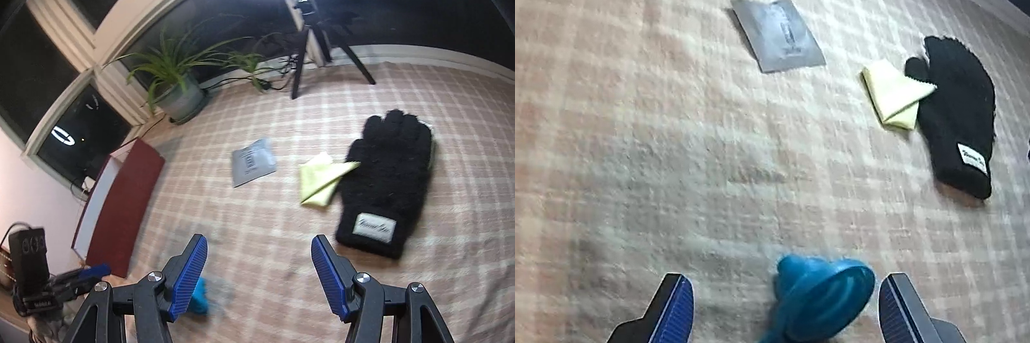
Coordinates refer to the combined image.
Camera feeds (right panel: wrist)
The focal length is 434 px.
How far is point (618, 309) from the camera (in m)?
0.20
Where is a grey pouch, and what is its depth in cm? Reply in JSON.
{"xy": [779, 34], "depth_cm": 34.8}
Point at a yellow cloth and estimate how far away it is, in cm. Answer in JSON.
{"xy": [894, 94], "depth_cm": 38.5}
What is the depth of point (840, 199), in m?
0.31
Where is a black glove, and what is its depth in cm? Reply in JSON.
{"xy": [961, 119], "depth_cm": 41.1}
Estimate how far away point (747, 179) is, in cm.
27.5
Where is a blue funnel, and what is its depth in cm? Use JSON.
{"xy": [820, 302], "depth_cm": 22.2}
